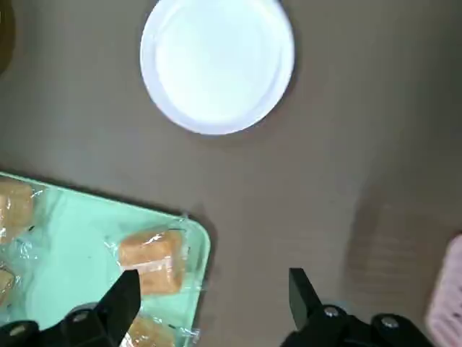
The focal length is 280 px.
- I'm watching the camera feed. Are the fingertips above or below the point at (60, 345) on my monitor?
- Above
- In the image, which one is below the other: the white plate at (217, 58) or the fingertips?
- The fingertips
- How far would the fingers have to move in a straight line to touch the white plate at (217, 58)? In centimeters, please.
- Approx. 27.5 cm
